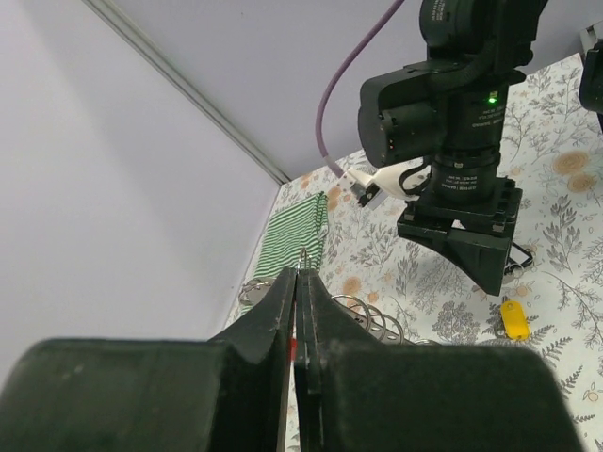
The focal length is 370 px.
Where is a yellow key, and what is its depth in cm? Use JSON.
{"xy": [512, 311], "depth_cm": 40.9}
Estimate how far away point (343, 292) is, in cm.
62.0
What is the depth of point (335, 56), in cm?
75.7
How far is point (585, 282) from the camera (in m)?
0.381
